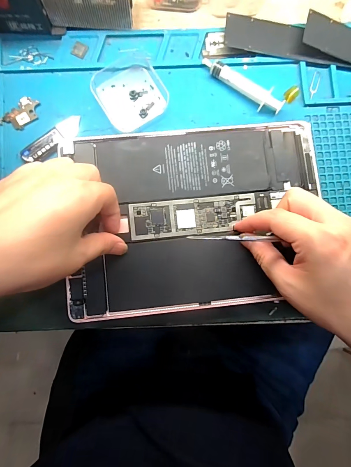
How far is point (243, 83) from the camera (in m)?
0.265
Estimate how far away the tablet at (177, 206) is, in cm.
26.1
